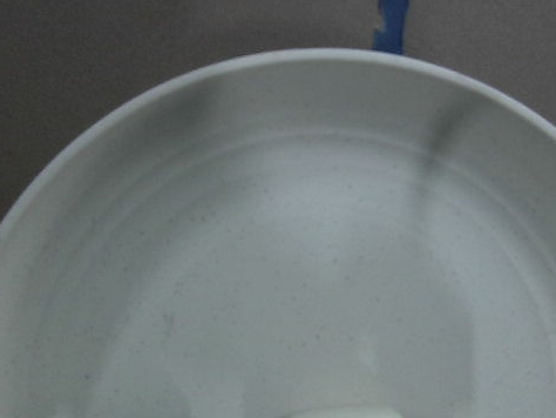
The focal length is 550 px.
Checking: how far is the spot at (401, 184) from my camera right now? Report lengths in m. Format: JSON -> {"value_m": 0.17}
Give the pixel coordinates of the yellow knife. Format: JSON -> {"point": null}
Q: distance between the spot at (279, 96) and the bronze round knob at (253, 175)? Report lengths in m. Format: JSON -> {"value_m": null}
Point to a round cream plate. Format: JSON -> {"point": [279, 208]}
